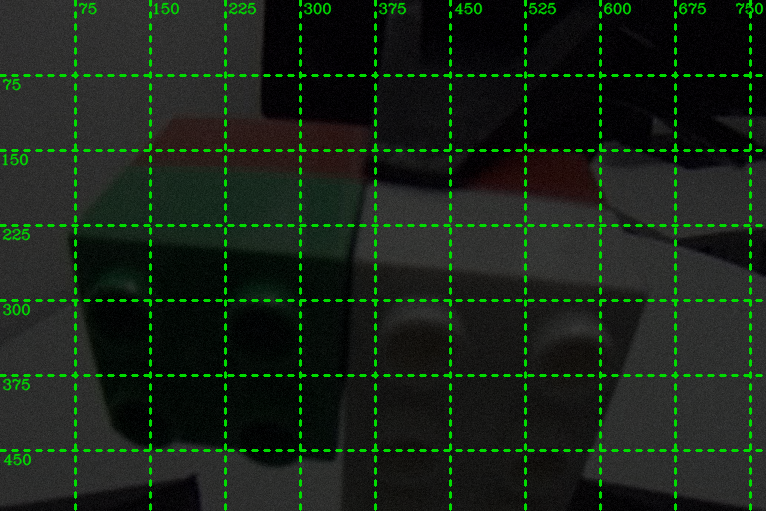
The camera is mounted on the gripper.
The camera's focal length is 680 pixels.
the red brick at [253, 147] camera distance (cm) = 8.7
